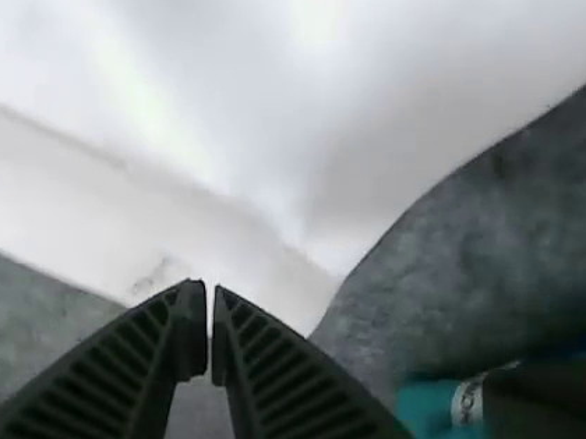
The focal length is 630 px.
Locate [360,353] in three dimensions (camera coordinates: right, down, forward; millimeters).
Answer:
(20, 39, 187)

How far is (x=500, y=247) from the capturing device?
0.16 meters

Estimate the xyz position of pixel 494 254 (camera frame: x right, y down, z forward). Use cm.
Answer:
(4.9, 0.8, 15.9)

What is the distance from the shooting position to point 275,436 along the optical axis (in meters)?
0.09

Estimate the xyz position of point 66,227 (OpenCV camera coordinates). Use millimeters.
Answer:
(-62, 2, 168)

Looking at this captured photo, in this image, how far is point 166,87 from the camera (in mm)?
138

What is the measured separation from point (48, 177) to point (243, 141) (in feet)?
0.17

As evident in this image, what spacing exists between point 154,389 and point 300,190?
0.07 m

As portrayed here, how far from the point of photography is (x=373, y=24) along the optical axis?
0.410 feet

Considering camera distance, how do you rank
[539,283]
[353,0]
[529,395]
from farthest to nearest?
[539,283], [529,395], [353,0]

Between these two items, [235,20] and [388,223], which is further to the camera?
[388,223]

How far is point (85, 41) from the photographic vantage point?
133 millimetres

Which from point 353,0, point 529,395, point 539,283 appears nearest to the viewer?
point 353,0

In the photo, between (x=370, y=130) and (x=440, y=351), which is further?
(x=440, y=351)

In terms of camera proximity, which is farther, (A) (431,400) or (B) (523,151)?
(A) (431,400)

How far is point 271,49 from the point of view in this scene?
130 millimetres

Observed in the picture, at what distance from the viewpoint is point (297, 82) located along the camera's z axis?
0.441ft

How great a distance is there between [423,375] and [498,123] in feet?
0.28

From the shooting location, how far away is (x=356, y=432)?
0.09m

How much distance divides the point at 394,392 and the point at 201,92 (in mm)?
112

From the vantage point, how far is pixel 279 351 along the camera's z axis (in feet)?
0.36

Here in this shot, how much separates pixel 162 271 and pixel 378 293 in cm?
6.0

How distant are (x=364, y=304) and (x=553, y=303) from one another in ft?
0.15
